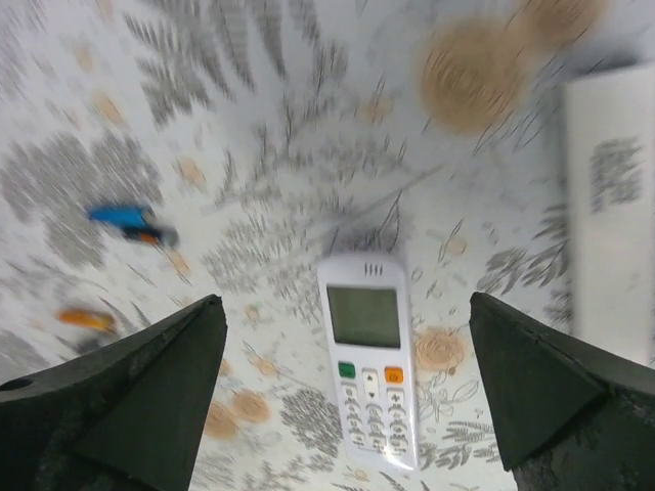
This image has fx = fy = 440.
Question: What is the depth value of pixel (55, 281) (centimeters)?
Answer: Approx. 32.7 centimeters

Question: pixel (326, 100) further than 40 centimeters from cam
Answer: No

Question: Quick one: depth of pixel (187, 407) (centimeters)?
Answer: Approx. 11.6 centimeters

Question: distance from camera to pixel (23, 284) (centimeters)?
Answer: Approx. 34.1 centimeters

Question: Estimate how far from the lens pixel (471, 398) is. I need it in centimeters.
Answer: Approx. 25.0 centimeters

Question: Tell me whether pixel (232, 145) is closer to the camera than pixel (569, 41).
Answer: No

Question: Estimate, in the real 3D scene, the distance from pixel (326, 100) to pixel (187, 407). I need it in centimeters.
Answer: Approx. 14.9 centimeters

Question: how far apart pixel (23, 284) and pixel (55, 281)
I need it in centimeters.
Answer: Approx. 3.5 centimeters

